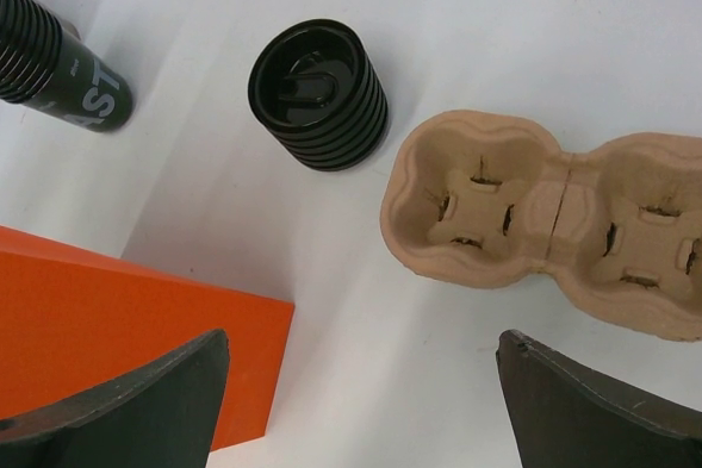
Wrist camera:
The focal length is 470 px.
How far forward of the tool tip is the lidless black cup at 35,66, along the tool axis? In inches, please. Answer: 12.0
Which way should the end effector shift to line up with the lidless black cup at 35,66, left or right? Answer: left
